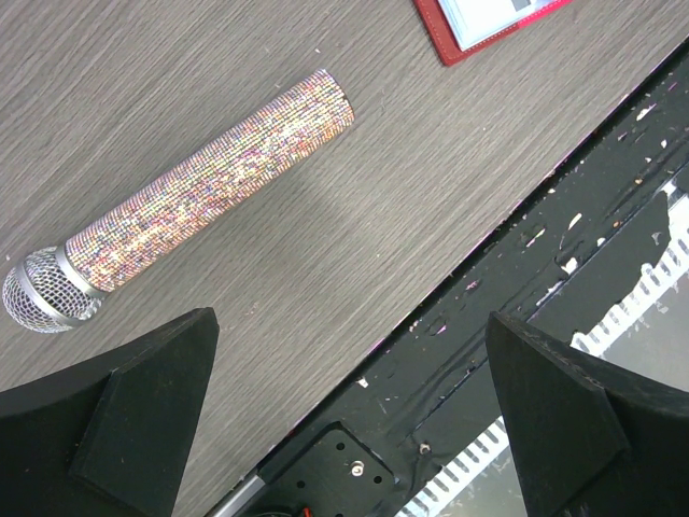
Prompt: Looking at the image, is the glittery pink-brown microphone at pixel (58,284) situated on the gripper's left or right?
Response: Left

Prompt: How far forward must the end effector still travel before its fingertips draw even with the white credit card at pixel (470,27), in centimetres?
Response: 23.2 cm

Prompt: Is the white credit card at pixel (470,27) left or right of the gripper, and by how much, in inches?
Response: Right: 3.1 in

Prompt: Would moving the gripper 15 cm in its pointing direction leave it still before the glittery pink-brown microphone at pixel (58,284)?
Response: No

